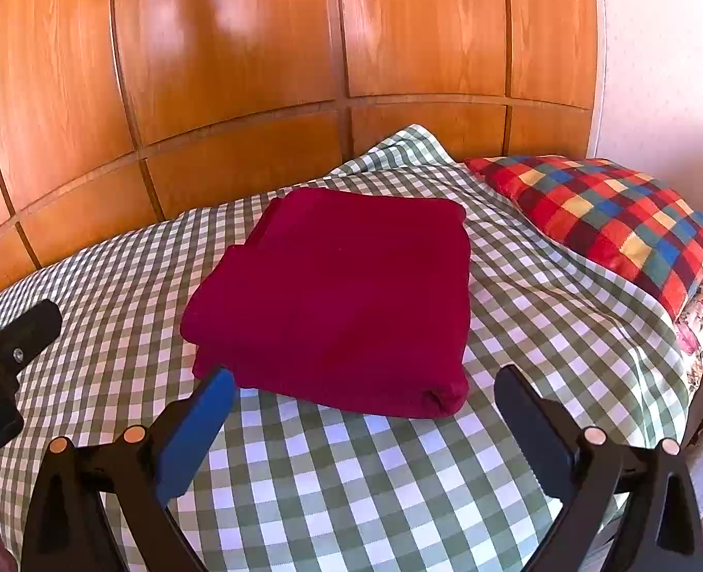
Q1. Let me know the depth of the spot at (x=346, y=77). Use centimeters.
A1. It's 42.6 cm away.

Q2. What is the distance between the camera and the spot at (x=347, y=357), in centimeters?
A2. Roughly 16.1 cm from the viewpoint.

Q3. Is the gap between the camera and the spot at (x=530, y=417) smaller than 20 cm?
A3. yes

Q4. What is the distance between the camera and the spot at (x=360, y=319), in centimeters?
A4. The depth is 17.5 cm.

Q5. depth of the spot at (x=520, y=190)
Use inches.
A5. 14.3 in.

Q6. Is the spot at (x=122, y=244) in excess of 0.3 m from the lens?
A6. yes

